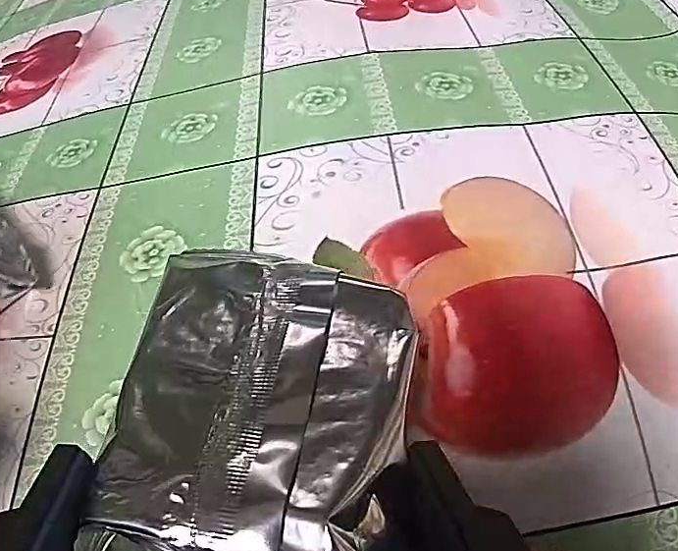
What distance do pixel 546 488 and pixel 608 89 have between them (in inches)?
6.28

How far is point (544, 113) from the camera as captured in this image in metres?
0.206

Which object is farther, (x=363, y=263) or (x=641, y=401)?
(x=363, y=263)

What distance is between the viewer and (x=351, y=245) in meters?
0.174

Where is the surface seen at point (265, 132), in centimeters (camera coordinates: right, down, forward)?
(-2.6, -5.3, 21.7)

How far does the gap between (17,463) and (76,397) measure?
0.081 feet

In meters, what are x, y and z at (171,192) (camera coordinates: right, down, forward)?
(-0.058, -0.029, 0.203)

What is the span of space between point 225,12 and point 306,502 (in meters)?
0.273

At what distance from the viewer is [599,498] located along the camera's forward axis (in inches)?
4.60

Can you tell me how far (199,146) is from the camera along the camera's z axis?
0.218 m

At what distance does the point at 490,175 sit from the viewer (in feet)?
0.612

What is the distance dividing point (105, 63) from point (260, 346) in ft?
0.744

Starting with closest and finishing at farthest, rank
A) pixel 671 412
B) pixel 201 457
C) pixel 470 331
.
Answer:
pixel 201 457, pixel 671 412, pixel 470 331

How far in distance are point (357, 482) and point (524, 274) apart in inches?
3.30

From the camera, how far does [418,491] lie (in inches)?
3.98

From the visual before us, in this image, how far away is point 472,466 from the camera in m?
0.126

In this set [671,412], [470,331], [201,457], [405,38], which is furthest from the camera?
[405,38]

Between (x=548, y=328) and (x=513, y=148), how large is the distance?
7.3 cm

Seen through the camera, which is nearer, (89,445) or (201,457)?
(201,457)

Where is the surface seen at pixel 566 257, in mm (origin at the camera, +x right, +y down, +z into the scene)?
(64, -5, 162)

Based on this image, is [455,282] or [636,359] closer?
[636,359]

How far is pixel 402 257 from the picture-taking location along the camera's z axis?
0.552 ft

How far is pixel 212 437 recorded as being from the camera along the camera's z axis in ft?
0.352
